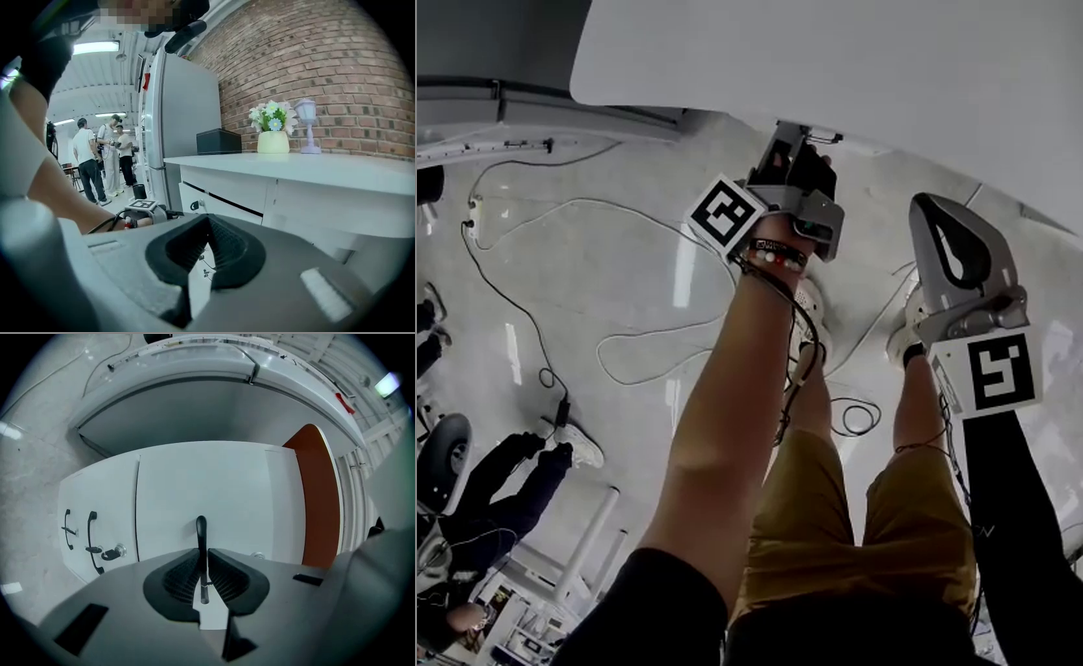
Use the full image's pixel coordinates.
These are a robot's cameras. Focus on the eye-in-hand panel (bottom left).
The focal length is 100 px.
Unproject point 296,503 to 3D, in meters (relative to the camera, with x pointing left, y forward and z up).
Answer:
(-0.140, 0.121, -0.007)

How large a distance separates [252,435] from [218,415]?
0.186 meters

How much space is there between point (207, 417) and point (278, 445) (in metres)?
0.393

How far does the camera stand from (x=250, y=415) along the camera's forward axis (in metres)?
0.262

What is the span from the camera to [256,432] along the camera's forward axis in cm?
34.3

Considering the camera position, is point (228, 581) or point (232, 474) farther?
point (232, 474)

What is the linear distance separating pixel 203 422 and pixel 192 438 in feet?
0.341

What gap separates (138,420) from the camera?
0.251 m

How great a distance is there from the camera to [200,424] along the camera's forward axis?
1.040 feet

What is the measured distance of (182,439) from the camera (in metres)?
0.402

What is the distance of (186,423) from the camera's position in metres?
0.307

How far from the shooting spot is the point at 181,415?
0.878ft

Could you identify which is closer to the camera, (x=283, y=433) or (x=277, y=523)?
(x=277, y=523)

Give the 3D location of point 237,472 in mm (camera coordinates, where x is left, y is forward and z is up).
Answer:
(-45, 137, 39)

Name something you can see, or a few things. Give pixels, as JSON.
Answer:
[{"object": "closed desk drawer", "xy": [213, 489]}, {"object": "black handle", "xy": [201, 528]}]

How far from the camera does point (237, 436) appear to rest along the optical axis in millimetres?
383

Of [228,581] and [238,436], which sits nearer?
[228,581]

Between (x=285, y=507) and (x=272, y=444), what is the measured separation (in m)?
0.465
